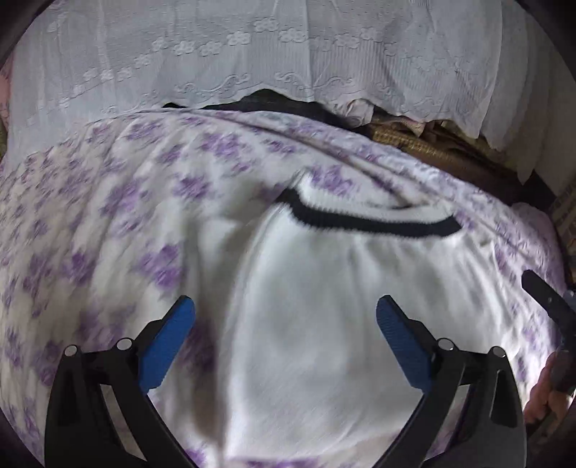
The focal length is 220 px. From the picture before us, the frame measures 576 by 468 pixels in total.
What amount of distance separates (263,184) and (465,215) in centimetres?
32.3

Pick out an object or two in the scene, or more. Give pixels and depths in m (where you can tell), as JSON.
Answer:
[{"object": "floral bedspread", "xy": [107, 224], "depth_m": 0.179}, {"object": "lace cover", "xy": [288, 53]}]

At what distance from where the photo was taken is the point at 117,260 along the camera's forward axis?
15.6 cm

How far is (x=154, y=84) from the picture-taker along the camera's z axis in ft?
1.172

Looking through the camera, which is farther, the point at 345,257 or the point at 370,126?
the point at 370,126

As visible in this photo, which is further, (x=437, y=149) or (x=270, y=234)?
(x=437, y=149)

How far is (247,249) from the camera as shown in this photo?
172 mm

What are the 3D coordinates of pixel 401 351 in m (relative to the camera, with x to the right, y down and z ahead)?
(0.051, 0.050, 0.078)

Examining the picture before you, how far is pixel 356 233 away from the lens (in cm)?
22.2

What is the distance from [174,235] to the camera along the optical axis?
18.7 centimetres

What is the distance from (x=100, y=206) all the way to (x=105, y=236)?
0.059 meters

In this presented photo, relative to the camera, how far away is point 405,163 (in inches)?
11.79

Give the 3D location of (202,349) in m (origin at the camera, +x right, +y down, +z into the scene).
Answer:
(-0.057, 0.078, 0.133)

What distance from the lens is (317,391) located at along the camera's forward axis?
125 millimetres

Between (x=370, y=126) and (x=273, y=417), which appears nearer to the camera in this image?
(x=273, y=417)

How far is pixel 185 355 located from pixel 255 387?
5.2cm

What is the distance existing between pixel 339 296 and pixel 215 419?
0.135 m

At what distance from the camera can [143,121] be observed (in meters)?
0.308
